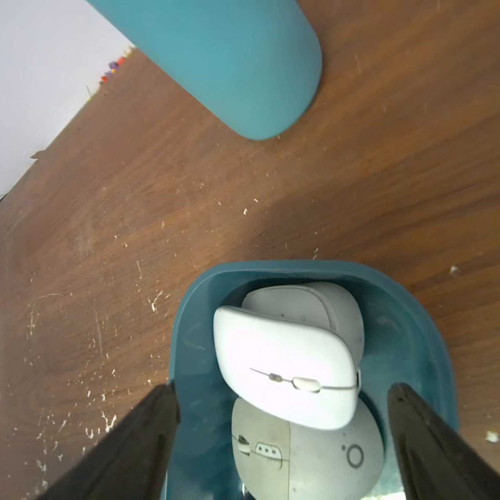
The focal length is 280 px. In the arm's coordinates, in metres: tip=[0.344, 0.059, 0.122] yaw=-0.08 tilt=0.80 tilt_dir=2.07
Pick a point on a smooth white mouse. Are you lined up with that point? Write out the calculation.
Smooth white mouse: pixel (287, 367)
Going straight down, the gripper lands at: (333, 367)
Error right in the picture ≈ -0.026 m
Error up in the picture ≈ -0.003 m
Picture right, in the arm's axes = (cos(yaw), sin(yaw)) = (cos(-0.08), sin(-0.08)) = (0.997, -0.080)
Picture up, in the arm's axes = (-sin(yaw), cos(yaw)) = (0.080, 0.997)
Move = error right × picture right + error up × picture up = -0.026 × (0.997, -0.080) + (-0.003) × (0.080, 0.997) = (-0.026, -0.001) m
Goal = tip + move = (0.344, 0.059) + (-0.026, -0.001) = (0.318, 0.058) m
Length of the move = √((-0.026)² + (-0.001)²) = 0.026 m
Lined up (within 0.02 m)? 0.026 ≥ 0.02, so no
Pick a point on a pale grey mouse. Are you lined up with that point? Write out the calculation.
Pale grey mouse: pixel (309, 455)
Going straight down, the gripper lands at: (333, 367)
Error right in the picture ≈ -0.023 m
Error up in the picture ≈ -0.051 m
Picture right, in the arm's axes = (cos(yaw), sin(yaw)) = (cos(-0.08), sin(-0.08)) = (0.997, -0.080)
Picture up, in the arm's axes = (-sin(yaw), cos(yaw)) = (0.080, 0.997)
Move = error right × picture right + error up × picture up = -0.023 × (0.997, -0.080) + (-0.051) × (0.080, 0.997) = (-0.027, -0.049) m
Goal = tip + move = (0.344, 0.059) + (-0.027, -0.049) = (0.317, 0.010) m
Length of the move = √((-0.027)² + (-0.049)²) = 0.056 m
Lined up (within 0.02 m)? 0.056 ≥ 0.02, so no
